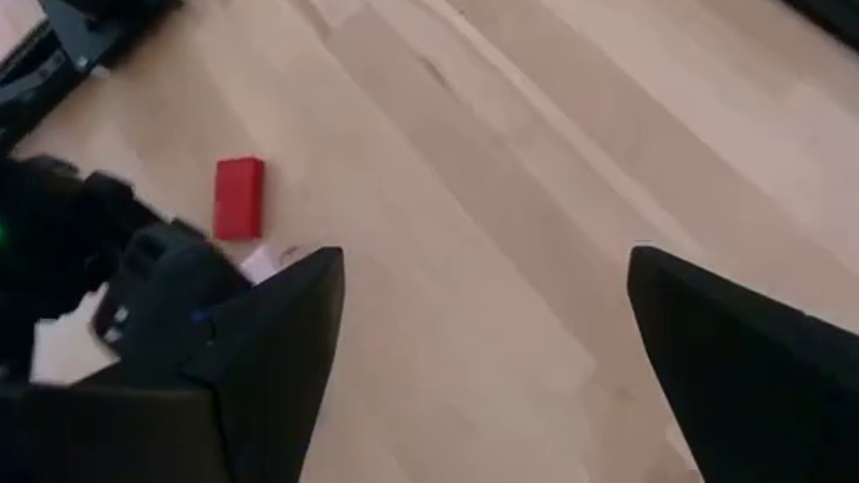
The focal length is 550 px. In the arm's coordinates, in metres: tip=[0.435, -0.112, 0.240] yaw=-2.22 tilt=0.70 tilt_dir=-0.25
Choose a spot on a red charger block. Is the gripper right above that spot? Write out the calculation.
Red charger block: pixel (240, 171)
Spot straight below the gripper: (586, 313)
Gap right in the picture ≈ -0.248 m
Gap up in the picture ≈ 0.107 m
Picture right, in the arm's axes = (cos(yaw), sin(yaw)) = (cos(-2.22), sin(-2.22)) = (-0.605, -0.797)
Picture up, in the arm's axes = (-sin(yaw), cos(yaw)) = (0.797, -0.605)
Move = gap right · picture right + gap up · picture up = -0.248 · (-0.605, -0.797) + 0.107 · (0.797, -0.605) = (0.235, 0.133) m
New position = tip + move = (0.435, -0.112) + (0.235, 0.133) = (0.670, 0.021) m
Distance to move = √(0.235² + 0.133²) = 0.270 m
Lined up (within 0.02 m)? 0.270 ≥ 0.02, so no
